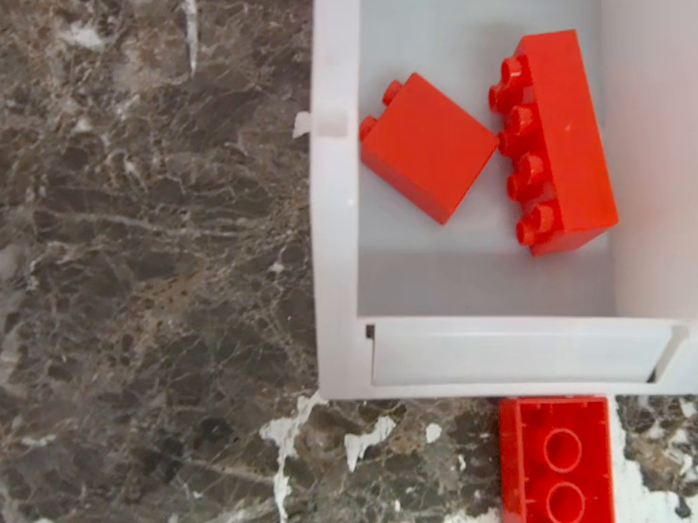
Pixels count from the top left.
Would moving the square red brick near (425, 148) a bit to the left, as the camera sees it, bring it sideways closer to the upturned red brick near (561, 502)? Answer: no
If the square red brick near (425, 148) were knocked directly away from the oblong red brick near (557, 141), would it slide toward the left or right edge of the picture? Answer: left
